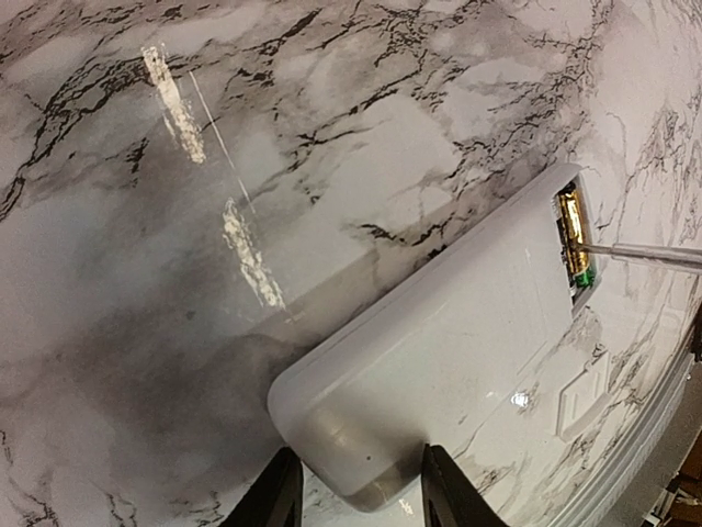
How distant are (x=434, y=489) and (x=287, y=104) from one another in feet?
0.323

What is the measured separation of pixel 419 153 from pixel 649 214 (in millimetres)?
181

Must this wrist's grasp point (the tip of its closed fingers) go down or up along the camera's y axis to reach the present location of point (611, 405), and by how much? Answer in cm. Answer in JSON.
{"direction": "down", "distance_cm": 3.7}

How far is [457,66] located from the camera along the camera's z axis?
102 mm

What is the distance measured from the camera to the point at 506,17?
107 millimetres

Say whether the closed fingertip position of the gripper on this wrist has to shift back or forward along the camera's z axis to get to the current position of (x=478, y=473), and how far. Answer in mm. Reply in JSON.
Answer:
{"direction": "forward", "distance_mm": 48}

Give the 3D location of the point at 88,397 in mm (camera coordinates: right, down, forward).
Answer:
(-67, 32, 72)

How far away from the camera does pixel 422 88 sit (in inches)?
3.85

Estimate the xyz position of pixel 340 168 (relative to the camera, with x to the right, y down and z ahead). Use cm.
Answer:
(-0.4, -2.6, 9.2)

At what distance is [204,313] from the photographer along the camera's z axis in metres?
0.083

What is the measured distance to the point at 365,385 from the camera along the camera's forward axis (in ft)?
0.269

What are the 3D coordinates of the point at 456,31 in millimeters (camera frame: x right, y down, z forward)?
(32, -77, 99)

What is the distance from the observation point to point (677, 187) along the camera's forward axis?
202 millimetres

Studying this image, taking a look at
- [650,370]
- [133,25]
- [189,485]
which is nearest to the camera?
[133,25]

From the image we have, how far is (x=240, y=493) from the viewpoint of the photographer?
9.4cm

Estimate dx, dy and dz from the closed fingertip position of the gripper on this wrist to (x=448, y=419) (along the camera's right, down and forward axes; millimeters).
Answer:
(24, -12, 2)

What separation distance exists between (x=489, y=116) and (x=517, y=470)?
0.161 meters

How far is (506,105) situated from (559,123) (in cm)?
3.4

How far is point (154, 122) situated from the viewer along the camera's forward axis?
0.070 metres

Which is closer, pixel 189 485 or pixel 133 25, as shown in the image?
pixel 133 25

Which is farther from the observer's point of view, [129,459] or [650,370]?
[650,370]

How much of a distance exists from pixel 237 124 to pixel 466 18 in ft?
0.276

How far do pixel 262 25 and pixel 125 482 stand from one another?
127mm

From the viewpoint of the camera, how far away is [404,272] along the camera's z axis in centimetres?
10.5

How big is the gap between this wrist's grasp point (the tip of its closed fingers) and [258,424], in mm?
31

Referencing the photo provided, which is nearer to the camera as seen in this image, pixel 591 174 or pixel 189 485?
pixel 189 485

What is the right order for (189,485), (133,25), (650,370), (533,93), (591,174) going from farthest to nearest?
(650,370), (591,174), (533,93), (189,485), (133,25)
